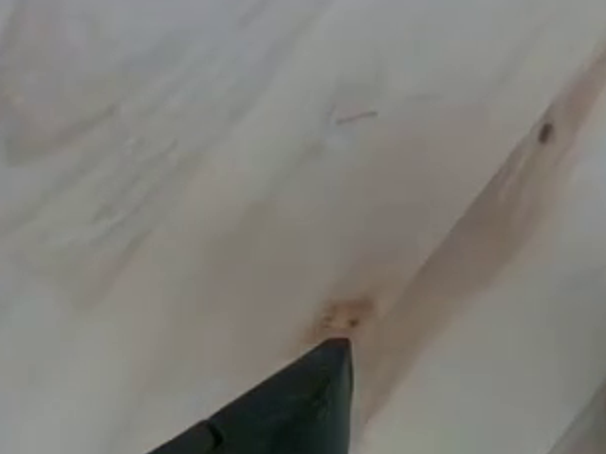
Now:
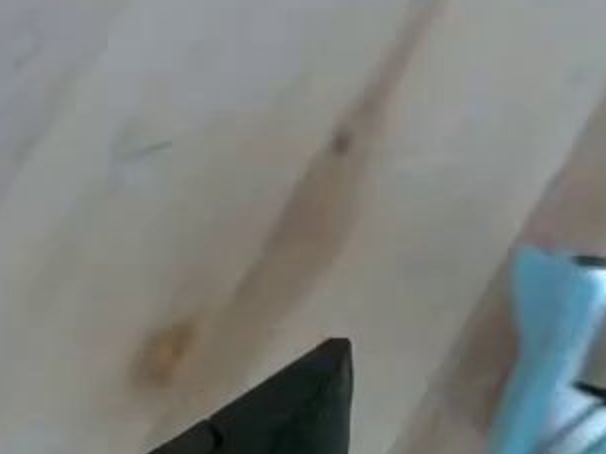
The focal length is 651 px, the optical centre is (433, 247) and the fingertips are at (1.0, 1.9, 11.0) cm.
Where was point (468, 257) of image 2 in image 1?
out of view
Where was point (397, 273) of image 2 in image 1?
[576, 277]
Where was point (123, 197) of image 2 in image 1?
[325, 162]
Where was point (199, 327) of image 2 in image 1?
[378, 302]
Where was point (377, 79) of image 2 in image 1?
[590, 71]
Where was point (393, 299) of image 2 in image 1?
[568, 304]
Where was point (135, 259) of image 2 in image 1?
[326, 226]
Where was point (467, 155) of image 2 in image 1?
out of view
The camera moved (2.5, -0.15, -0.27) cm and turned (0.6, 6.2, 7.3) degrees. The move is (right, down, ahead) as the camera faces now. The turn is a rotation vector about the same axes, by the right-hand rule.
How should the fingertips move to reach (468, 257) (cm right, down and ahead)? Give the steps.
Same point in image 1: out of view, so can't triangulate
Depth ≈ 14.9 cm
Right of the camera = (x − centre x) × depth / focal length = (468 − 433) × 14.9 / 651 = 0.8 cm
Down from the camera = (y − centre y) × depth / focal length = (257 − 247) × 14.9 / 651 = 0.2 cm
From the fingertips = (right, down, depth) − fingertips = (0.8, 0.2, 14.9) − (1.0, 1.9, 11.0) = (-0.2, -1.7, 3.9) cm
Between the fingers? no
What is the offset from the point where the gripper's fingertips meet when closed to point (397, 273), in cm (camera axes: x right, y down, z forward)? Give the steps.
Same point in image 1: (576, 277)
Lens distortion: small
With the camera's turn undone = (576, 277) rotated by (-0.6, -6.2, -7.3) degrees = (507, 270)
Shift in x = 507 − 397 = 110 px
Pixels from centre = 507 − 433 = 74 px
Depth = (focal length × move right − pixels from centre × move ahead) / shift = (651 × 2.5 − 74 × (-0.27)) / 110 = (1627.5 − (-19.98)) / 110 = 1647.48 / 110 = 15.0 cm
Right of the camera = (x − centre x) × depth / focal length = (397 − 433) × 15.0 / 651 = -0.8 cm
Down from the camera = (y − centre y) × depth / focal length = (273 − 247) × 15.0 / 651 = 0.6 cm
From the fingertips = (right, down, depth) − fingertips = (-0.8, 0.6, 15.0) − (1.0, 1.9, 11.0) = (-1.8, -1.3, 4.0) cm
Between the fingers? no
